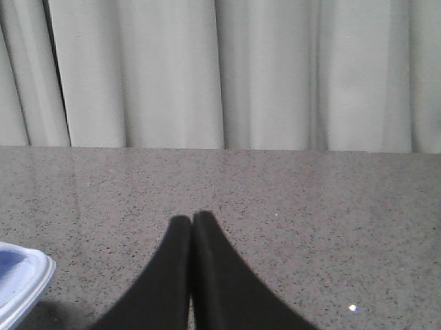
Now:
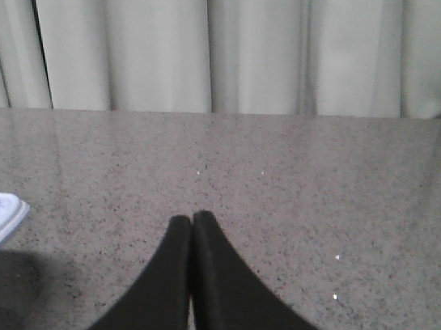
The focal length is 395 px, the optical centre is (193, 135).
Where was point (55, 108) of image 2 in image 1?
[73, 146]
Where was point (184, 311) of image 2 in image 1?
on the gripper
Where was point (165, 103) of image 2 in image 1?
[179, 140]
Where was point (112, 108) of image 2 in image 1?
[128, 146]
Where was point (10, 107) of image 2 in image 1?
[30, 146]
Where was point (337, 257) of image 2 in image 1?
[352, 307]
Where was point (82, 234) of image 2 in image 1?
[102, 282]
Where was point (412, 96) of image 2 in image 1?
[423, 132]
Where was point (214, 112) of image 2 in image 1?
[226, 148]
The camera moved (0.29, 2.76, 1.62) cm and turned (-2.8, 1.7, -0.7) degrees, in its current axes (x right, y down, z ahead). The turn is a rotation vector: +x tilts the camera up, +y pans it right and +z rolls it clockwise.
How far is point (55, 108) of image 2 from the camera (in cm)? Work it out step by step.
In image 1: (73, 146)
Lens distortion: small
With the camera's turn undone = (73, 146) rotated by (2.8, -1.7, 0.7) degrees = (60, 125)
Parallax in y = 125 - 108 = 17 px
Pixels from centre = 125 - 135 = -10 px
Depth = (focal length * move down - pixels from centre * move ahead) / parallax = (395 * 2.76 - (-10) * 1.62) / 17 = (1090.2 - (-16.2)) / 17 = 1106.4 / 17 = 65.1 cm
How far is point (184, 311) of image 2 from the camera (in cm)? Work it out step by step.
In image 1: it moves with the camera, so can't triangulate
Estimated depth ≈ 6.8 cm
